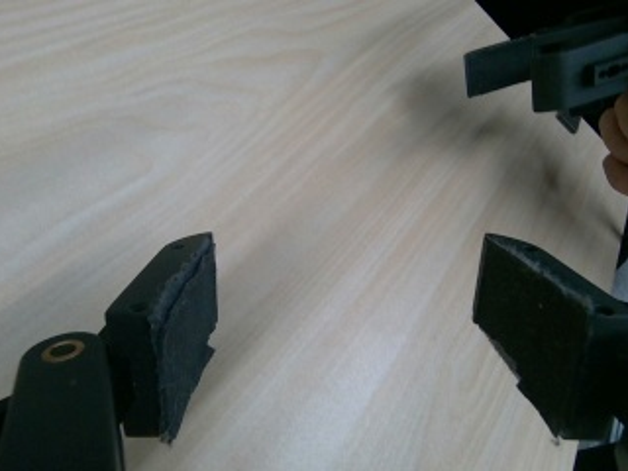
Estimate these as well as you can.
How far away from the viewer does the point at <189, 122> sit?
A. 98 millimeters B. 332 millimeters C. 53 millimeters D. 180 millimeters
D
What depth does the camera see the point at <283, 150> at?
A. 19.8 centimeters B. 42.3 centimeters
A
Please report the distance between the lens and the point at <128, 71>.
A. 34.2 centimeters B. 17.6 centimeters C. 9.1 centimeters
B
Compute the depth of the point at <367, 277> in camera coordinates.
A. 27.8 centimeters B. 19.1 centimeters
B
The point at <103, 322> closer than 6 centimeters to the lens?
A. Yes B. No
B
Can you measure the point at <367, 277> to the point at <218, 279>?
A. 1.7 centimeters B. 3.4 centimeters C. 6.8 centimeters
C
